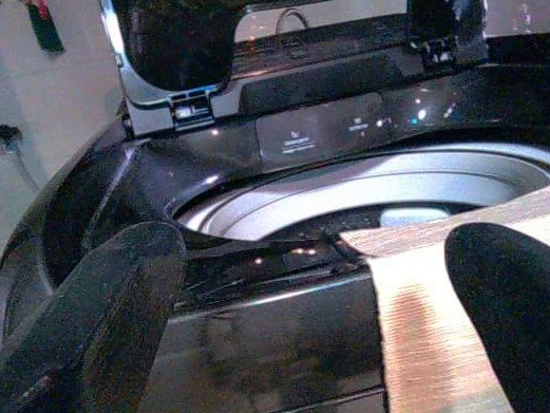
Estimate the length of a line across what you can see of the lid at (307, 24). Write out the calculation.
Actual size ≈ 49.4 cm
Endpoints: (107, 24), (481, 24)
Apparent size = 481 - 107 = 374 px
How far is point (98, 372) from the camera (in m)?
0.063
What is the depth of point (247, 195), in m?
0.649
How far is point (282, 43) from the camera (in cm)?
58.5
